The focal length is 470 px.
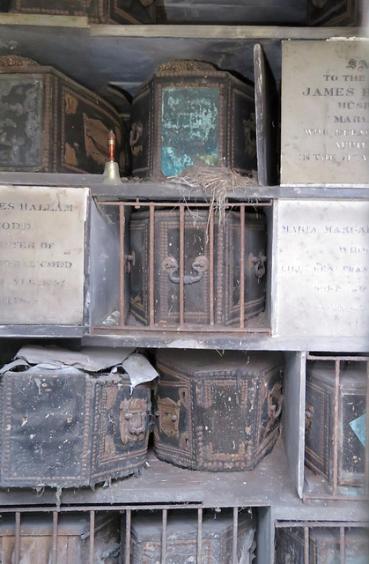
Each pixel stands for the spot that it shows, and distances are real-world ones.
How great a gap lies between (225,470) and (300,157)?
59.2 inches

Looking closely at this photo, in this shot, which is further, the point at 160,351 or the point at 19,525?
the point at 160,351

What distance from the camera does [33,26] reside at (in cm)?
207

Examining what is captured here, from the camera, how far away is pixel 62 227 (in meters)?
2.04

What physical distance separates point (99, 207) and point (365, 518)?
174 centimetres

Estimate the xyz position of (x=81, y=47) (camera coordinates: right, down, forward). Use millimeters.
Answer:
(-486, -1108, 2230)

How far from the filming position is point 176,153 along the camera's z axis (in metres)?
2.35

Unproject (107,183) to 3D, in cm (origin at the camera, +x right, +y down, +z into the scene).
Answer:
(-34, -43, 207)

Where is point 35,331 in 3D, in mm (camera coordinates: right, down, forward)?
(-637, 213, 2021)

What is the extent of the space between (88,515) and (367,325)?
60.0 inches

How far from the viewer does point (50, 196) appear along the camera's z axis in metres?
2.04

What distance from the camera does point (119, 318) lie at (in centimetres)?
239

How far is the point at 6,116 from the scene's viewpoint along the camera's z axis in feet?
7.41

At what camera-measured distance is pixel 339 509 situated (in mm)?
2033

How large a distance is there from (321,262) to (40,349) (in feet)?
4.38

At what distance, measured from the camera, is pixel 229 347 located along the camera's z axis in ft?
6.82

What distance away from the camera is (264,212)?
98.0 inches

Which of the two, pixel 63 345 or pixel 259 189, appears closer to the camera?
pixel 259 189

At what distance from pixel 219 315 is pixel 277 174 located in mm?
912

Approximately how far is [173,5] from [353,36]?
1065mm

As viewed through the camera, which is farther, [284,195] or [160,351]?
[160,351]
